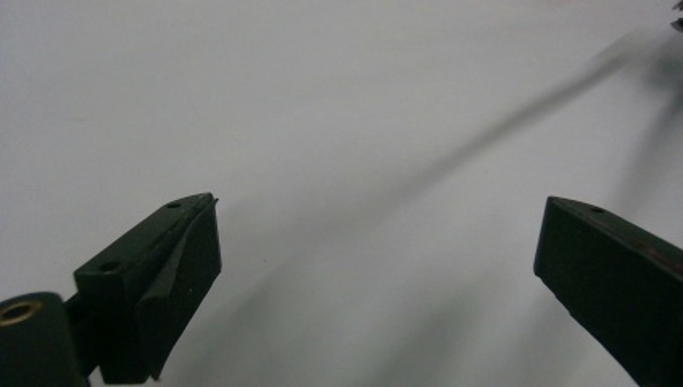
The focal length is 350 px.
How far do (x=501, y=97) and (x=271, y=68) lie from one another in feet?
0.370

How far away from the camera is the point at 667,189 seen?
14.8cm

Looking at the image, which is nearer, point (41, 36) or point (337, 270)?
point (337, 270)

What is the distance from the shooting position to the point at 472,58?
7.26 inches

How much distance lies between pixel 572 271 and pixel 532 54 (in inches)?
6.03

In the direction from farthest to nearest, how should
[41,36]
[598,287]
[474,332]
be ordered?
1. [41,36]
2. [474,332]
3. [598,287]

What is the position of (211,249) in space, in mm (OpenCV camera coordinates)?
(-32, 14, 86)

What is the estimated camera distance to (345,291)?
113 millimetres

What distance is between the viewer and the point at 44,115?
141mm

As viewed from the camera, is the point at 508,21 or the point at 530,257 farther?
the point at 508,21

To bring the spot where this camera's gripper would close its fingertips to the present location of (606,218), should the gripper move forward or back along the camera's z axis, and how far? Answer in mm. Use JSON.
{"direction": "back", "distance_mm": 35}

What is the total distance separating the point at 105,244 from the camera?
0.375 ft

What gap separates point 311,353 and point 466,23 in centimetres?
19.4

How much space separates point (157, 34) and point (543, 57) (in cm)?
20.4

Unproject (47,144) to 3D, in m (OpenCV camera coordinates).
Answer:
(-0.113, -0.019, 0.133)

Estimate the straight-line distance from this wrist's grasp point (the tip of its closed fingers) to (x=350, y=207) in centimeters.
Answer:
1.8

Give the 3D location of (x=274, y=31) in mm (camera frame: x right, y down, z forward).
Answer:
(-35, -85, 183)

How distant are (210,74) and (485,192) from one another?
0.132 m

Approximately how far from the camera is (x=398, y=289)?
4.54 inches

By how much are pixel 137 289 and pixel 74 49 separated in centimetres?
16.1

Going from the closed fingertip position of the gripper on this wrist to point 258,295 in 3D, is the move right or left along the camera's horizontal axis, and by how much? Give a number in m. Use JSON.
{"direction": "left", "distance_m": 0.036}

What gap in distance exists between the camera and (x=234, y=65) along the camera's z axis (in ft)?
0.547

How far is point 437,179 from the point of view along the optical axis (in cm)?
14.1

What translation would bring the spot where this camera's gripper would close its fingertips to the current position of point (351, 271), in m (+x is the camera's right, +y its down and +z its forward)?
(-0.006, 0.019, 0.004)

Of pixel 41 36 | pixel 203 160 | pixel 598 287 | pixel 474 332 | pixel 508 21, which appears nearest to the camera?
pixel 598 287

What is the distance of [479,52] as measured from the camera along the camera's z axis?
18.8 cm

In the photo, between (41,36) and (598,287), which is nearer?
(598,287)
